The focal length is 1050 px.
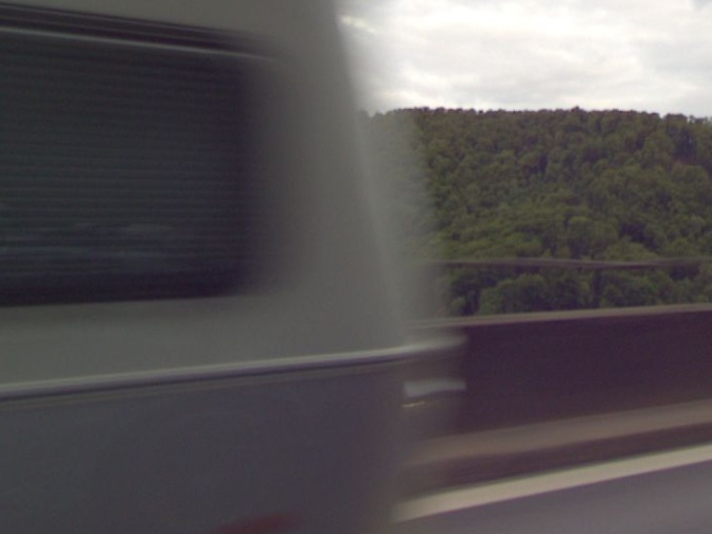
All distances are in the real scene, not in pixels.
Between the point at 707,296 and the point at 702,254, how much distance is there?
0.33 m

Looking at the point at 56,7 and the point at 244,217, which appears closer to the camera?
the point at 56,7

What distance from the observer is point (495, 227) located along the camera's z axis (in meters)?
2.54

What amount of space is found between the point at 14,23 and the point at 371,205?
0.80m

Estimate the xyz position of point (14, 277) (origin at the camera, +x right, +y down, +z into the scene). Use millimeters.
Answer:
(-582, 13, 2008)

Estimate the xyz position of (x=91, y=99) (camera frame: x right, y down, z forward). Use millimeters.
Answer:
(-480, -306, 2100)

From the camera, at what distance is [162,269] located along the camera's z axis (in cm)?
211

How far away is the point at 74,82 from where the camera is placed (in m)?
2.09

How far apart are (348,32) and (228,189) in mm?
434

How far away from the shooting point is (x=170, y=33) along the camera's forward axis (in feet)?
7.05

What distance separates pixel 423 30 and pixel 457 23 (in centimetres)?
10

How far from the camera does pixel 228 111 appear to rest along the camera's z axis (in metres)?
2.29

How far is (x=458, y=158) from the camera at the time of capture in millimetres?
2472

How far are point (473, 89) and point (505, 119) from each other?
153 millimetres

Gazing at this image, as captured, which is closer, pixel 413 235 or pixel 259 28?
pixel 259 28

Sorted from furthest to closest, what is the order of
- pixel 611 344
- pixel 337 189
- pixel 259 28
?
pixel 611 344 → pixel 337 189 → pixel 259 28

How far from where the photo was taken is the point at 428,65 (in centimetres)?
242

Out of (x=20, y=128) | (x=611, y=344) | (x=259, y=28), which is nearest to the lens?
(x=20, y=128)

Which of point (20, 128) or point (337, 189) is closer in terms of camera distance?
point (20, 128)

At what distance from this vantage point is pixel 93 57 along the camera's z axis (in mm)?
2090

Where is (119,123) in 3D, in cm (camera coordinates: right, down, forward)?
(-43, -26, 211)

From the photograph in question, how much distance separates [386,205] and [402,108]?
0.24 meters

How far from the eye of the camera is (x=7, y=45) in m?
2.02
